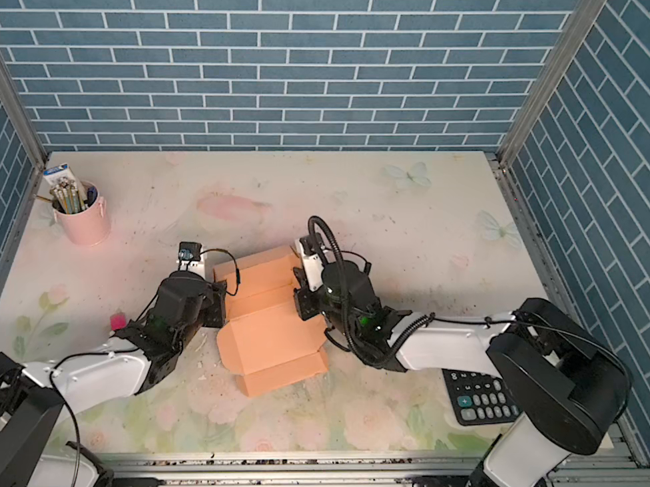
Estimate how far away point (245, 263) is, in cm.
87.5
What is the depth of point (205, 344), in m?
0.92
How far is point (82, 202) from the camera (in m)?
0.99
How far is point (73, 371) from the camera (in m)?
0.52
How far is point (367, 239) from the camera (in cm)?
108.1
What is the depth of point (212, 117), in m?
1.18
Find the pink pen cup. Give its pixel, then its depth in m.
(94, 221), 1.012 m
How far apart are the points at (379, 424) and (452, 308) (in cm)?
28.3
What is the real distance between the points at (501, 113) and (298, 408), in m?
0.84
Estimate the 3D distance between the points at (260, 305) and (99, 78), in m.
0.62
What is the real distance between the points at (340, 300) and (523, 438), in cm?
26.9
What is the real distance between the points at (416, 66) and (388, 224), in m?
0.35
